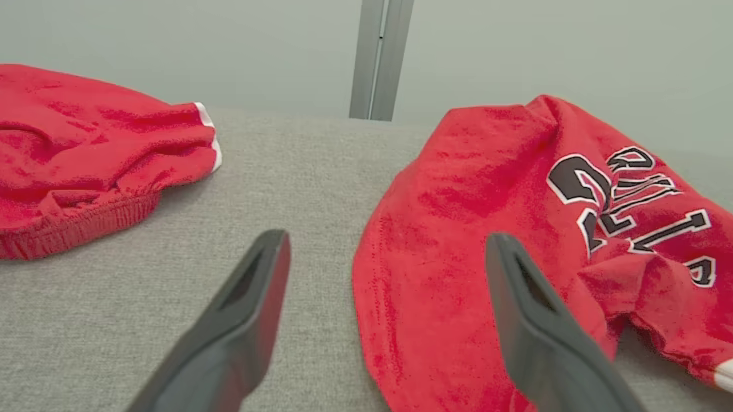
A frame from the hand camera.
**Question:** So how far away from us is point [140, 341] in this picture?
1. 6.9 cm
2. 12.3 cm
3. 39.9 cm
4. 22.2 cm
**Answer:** 4

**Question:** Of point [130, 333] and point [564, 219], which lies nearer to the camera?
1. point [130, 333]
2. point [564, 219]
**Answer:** 1

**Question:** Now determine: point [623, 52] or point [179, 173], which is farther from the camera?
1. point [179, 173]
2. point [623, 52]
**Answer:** 2

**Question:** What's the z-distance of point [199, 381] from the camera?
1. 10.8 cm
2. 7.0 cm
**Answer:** 2

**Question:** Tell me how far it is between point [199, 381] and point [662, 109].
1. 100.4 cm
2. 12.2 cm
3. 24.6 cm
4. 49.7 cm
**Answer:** 1

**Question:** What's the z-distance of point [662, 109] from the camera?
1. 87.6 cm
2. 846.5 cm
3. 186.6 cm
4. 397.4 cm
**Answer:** 1

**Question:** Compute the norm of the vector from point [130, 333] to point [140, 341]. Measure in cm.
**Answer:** 0.7 cm

